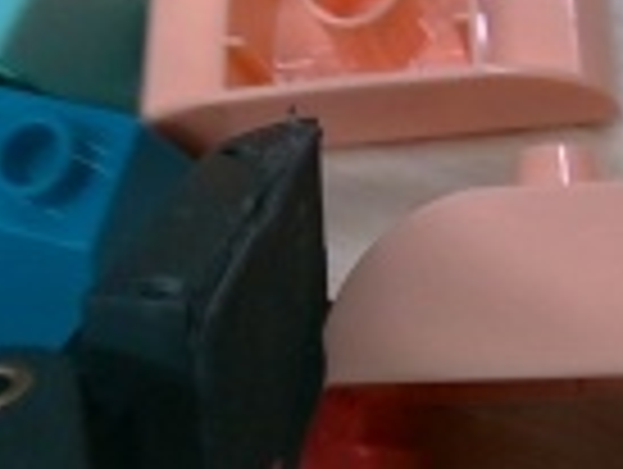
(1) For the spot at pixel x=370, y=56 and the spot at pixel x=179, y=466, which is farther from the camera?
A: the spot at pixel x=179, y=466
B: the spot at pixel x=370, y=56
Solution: B: the spot at pixel x=370, y=56
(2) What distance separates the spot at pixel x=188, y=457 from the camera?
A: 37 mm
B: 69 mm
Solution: B: 69 mm
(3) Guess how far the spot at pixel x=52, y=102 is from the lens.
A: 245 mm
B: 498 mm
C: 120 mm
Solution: C: 120 mm
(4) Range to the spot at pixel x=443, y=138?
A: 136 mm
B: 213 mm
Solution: A: 136 mm
